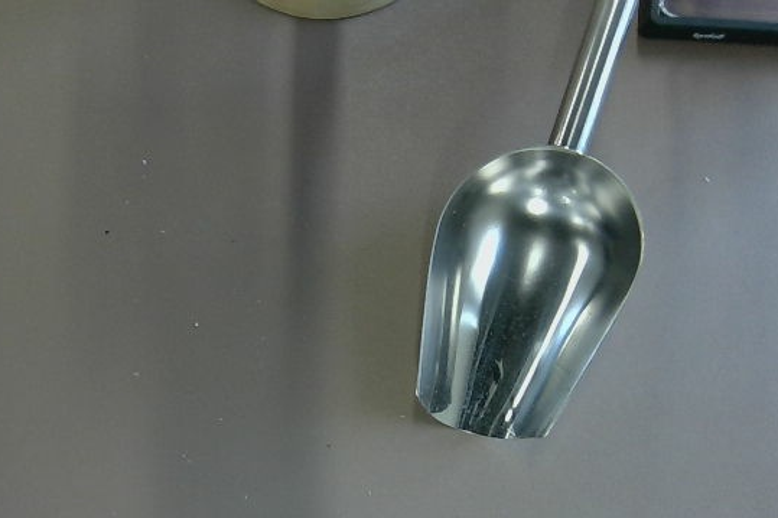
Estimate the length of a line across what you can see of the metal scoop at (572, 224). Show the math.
Actual size ≈ 8.9 cm
Endpoints: (465, 182), (642, 253)
Size in the image = √((642 − 465)² + (253 − 182)²) = 191 px
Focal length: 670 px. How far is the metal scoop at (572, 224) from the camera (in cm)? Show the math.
Depth = focal length × actual size ÷ size in the image = 670 × 8.9 ÷ 191 = 31.2 cm
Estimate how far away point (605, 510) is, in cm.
35.2
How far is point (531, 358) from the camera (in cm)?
33.1
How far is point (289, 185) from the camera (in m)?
0.360
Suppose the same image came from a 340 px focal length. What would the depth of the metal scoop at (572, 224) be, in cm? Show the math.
Depth = focal length × actual size ÷ size in the image = 340 × 8.9 ÷ 191 = 15.8 cm
